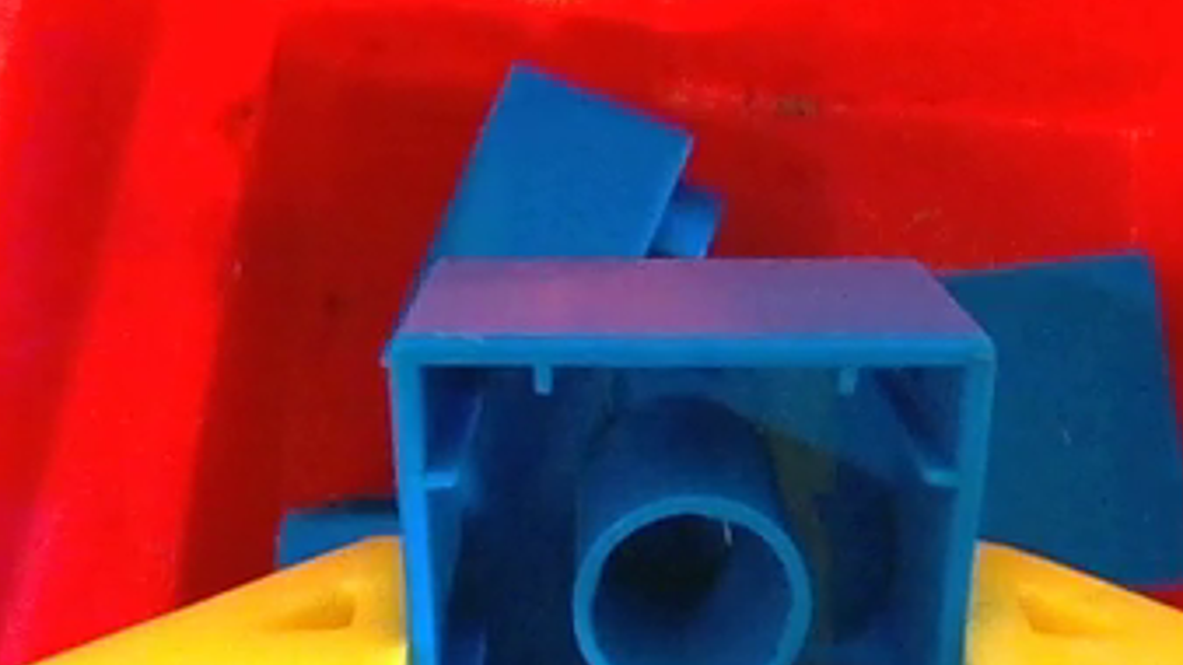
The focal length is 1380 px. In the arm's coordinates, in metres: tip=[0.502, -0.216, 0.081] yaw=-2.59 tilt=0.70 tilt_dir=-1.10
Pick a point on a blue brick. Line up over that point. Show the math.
Blue brick: pixel (687, 568)
Spot straight below the gripper: (688, 620)
Offset right in the picture ≈ -0.001 m
Offset up in the picture ≈ 0.004 m
Picture right, in the arm's axes = (cos(yaw), sin(yaw)) = (cos(-2.59), sin(-2.59)) = (-0.852, -0.524)
Picture up, in the arm's axes = (-sin(yaw), cos(yaw)) = (0.524, -0.852)
Move = offset right × picture right + offset up × picture up = -0.001 × (-0.852, -0.524) + 0.004 × (0.524, -0.852) = (0.003, -0.003) m
New position = tip + move = (0.502, -0.216) + (0.003, -0.003) = (0.505, -0.219) m
Length of the move = √(0.003² + (-0.003)²) = 0.004 m
Lined up to begin with (within 0.02 m)? 0.004 < 0.02, so yes
